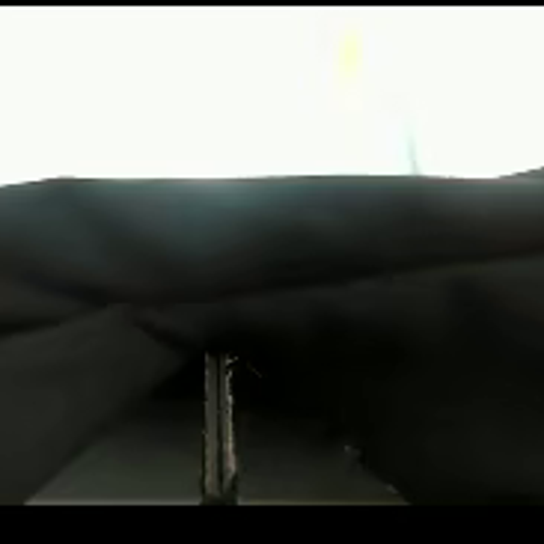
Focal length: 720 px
Tell me the distance from the camera to the spot at 512,84.
Options: 0.288 metres | 0.538 metres
0.538 metres
Give the 3D distance separating the spot at 483,96 and the spot at 212,135.
Options: 0.275 metres | 0.174 metres
0.275 metres
I'm wondering how far the spot at 512,84 is from the spot at 117,108.
Options: 0.613 metres | 0.378 metres
0.378 metres
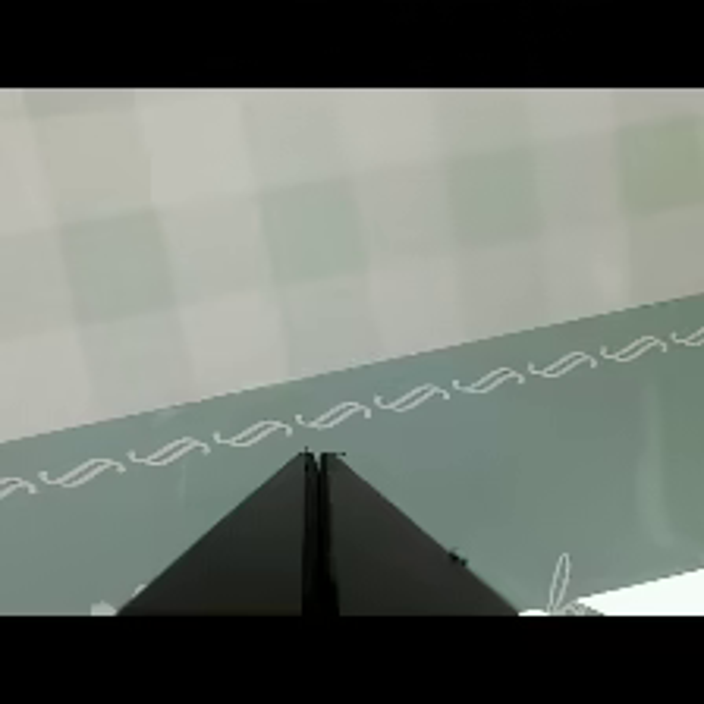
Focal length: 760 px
Tell me the distance from the camera to the spot at 551,136.
Options: 0.174 metres | 0.320 metres
0.320 metres
Give the 3D distance separating the spot at 680,149 and the spot at 633,325.
Options: 0.023 metres | 0.079 metres | 0.012 metres | 0.042 metres
0.079 metres
I'm wondering how far the spot at 476,319 is from the spot at 168,275.
Options: 0.019 metres | 0.131 metres | 0.069 metres | 0.036 metres
0.131 metres
